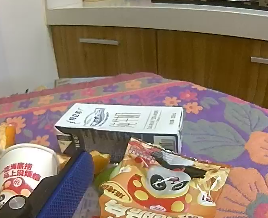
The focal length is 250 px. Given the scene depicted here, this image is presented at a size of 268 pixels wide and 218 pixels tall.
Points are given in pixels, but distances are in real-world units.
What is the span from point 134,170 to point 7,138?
0.163 meters

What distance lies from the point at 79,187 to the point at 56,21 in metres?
0.713

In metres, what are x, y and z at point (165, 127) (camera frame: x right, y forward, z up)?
(0.029, 0.231, -0.017)

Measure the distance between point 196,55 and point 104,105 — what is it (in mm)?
319

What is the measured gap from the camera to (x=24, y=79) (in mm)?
719

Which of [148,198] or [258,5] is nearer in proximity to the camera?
[148,198]

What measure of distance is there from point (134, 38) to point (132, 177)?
0.471 meters

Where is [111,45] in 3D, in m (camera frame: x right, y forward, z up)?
(-0.064, 0.644, 0.169)

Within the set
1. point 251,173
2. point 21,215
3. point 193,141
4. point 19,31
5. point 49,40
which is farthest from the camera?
point 49,40

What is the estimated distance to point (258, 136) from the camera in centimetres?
25.6

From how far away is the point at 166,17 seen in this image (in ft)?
1.685

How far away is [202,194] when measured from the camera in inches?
6.35

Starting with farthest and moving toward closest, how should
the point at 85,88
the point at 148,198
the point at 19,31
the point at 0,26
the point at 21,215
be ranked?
the point at 19,31
the point at 0,26
the point at 85,88
the point at 148,198
the point at 21,215

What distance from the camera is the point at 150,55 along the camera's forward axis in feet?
1.948

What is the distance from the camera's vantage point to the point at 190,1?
55.7 cm

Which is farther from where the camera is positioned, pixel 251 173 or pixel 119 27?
pixel 119 27

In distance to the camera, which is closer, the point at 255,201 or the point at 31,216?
the point at 31,216

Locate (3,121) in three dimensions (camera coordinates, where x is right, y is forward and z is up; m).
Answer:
(-0.210, 0.351, -0.023)

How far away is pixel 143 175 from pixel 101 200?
46 millimetres

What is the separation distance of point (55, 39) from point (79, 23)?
0.464ft

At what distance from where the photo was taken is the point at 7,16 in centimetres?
60.5

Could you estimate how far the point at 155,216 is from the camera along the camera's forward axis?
0.455 feet

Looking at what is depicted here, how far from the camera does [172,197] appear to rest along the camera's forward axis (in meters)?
0.166
